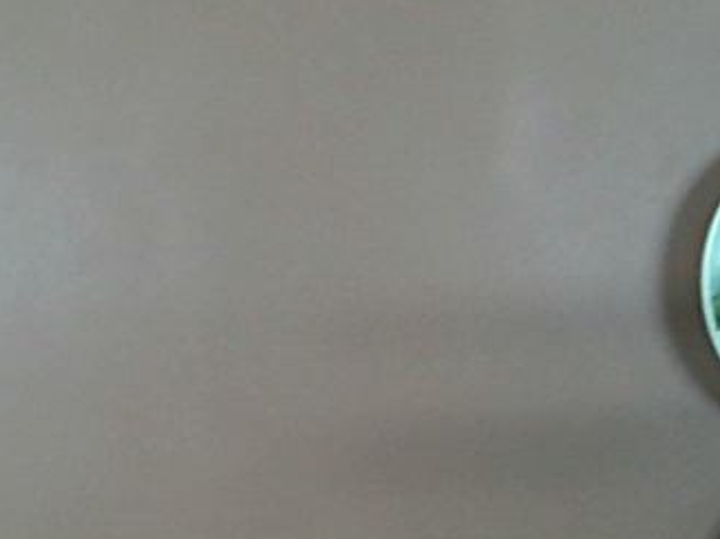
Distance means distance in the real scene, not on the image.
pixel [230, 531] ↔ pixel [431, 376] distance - 15.9 centimeters
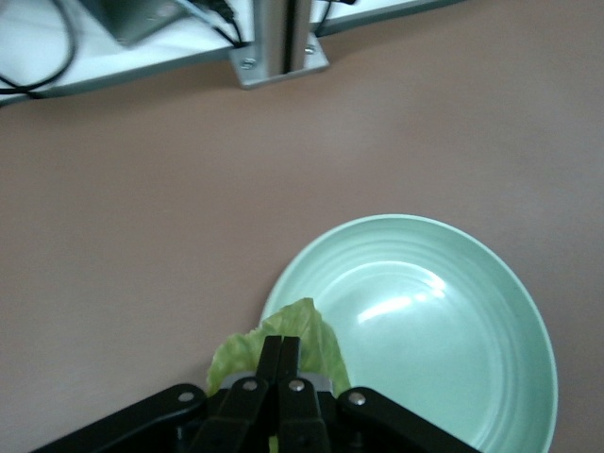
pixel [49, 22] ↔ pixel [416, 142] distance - 35.7 centimeters
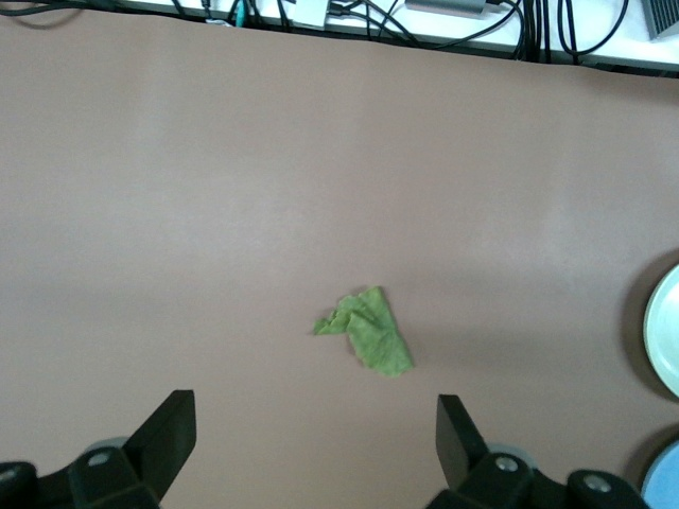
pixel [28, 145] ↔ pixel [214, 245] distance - 26.6 centimeters
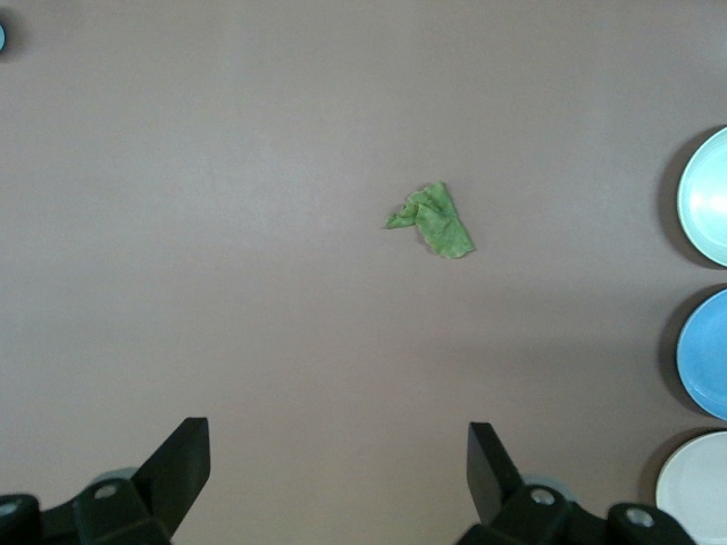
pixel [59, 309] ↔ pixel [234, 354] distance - 28.6 centimeters
